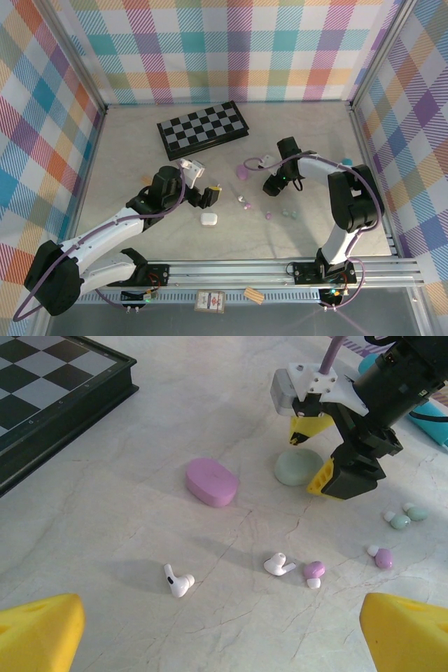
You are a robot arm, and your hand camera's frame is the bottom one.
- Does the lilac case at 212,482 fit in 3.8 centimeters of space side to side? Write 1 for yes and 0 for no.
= 0
